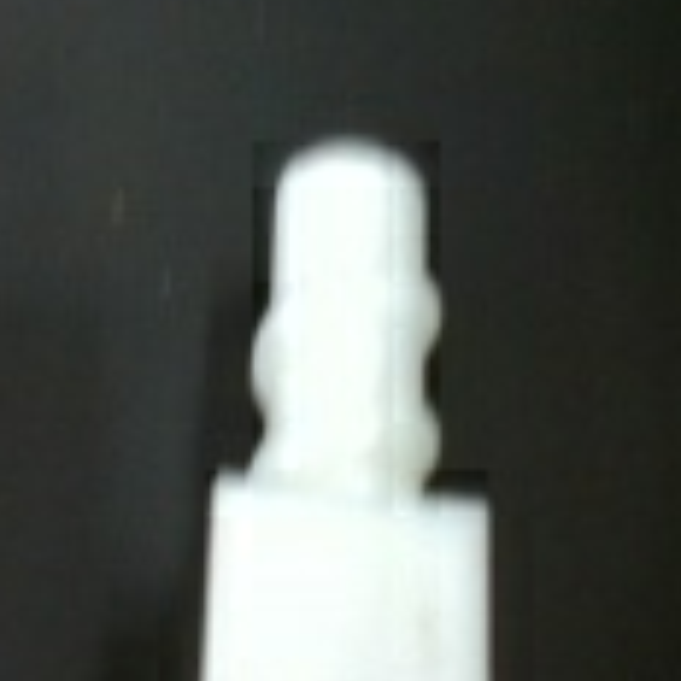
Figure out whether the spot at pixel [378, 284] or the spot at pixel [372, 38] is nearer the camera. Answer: the spot at pixel [378, 284]
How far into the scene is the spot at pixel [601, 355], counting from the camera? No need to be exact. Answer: 137 millimetres
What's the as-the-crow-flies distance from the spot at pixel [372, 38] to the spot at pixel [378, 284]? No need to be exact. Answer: 41 millimetres
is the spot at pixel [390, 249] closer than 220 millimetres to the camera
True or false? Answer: true
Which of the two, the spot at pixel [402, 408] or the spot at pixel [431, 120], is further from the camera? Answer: the spot at pixel [431, 120]
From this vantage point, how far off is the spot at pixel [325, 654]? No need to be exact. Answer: 96 millimetres
